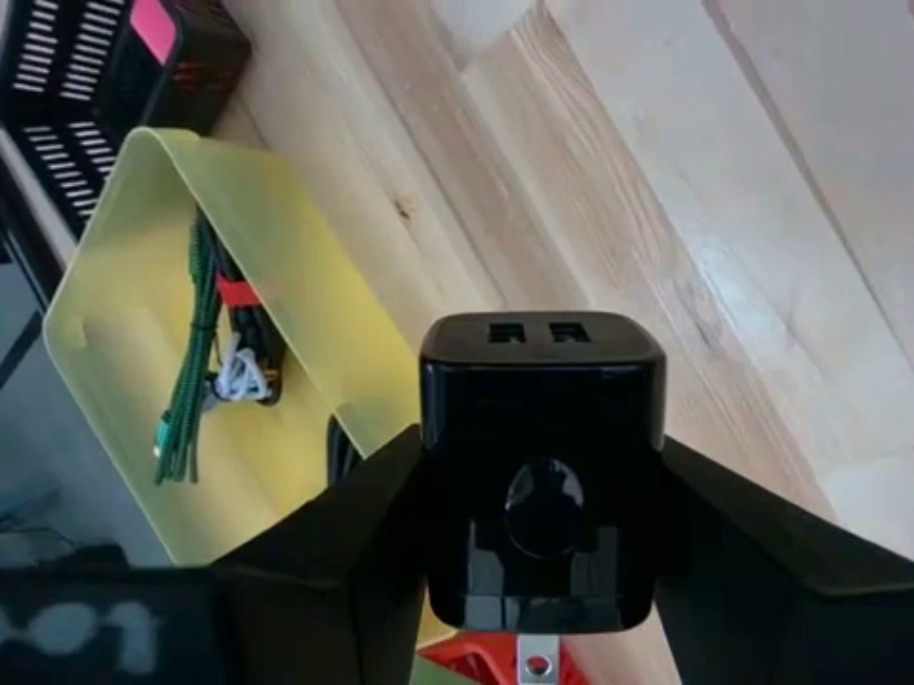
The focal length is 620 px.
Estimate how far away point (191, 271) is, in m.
0.34
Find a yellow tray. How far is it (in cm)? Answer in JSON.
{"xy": [120, 307], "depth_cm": 37.9}
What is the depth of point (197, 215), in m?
0.33
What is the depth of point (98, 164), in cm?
36.9
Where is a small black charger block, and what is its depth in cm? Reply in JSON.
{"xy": [543, 379], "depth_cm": 7.3}
